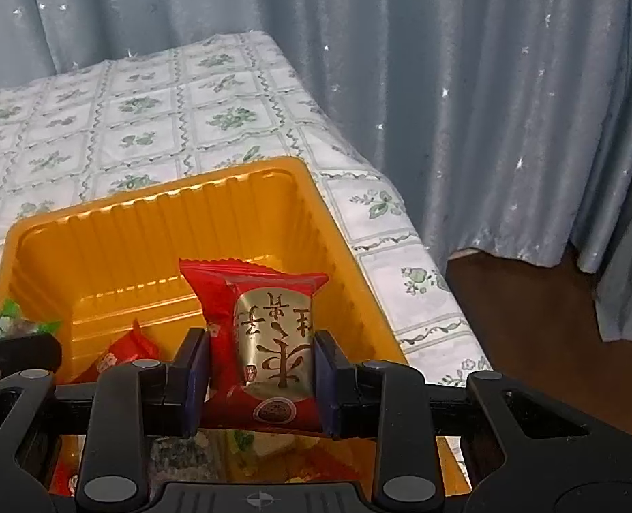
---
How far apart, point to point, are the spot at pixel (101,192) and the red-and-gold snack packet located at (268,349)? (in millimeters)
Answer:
around 367 millimeters
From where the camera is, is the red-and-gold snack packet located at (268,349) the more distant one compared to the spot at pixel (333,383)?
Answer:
yep
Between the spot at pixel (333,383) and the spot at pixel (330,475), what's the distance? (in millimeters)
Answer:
around 160 millimeters
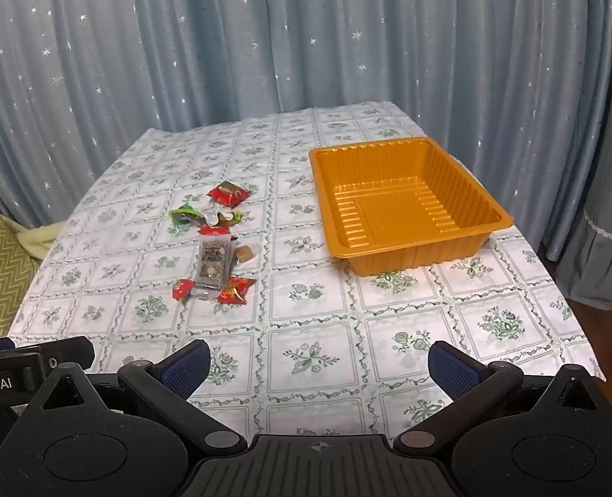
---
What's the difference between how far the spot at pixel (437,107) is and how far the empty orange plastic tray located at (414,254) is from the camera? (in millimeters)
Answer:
around 647 millimeters
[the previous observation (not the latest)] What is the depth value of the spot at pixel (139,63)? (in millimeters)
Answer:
around 671 millimeters
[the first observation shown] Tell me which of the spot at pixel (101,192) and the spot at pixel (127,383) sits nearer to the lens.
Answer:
the spot at pixel (127,383)
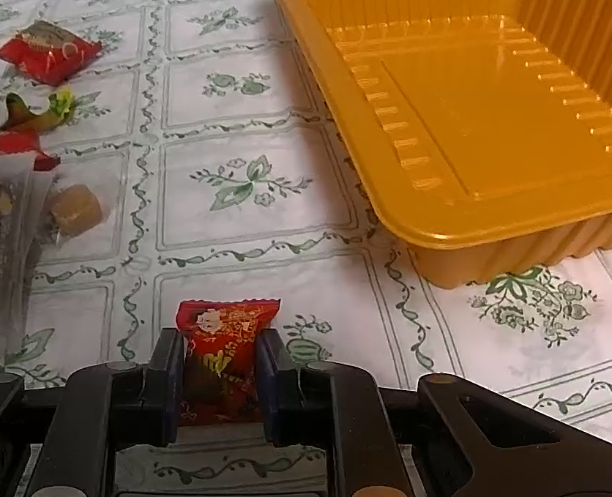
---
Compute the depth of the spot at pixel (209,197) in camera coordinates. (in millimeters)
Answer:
around 241 millimeters
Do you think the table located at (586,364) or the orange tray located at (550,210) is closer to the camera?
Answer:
the orange tray
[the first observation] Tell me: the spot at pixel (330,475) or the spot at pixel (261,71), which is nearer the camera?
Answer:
the spot at pixel (330,475)
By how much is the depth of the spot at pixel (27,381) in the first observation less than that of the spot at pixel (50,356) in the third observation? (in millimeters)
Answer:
104 millimeters
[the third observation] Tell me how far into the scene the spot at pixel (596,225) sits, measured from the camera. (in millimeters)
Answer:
around 185 millimeters
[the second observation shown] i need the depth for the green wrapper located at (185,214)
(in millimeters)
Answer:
around 514 millimeters
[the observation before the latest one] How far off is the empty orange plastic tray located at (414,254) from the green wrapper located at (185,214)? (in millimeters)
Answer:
around 355 millimeters
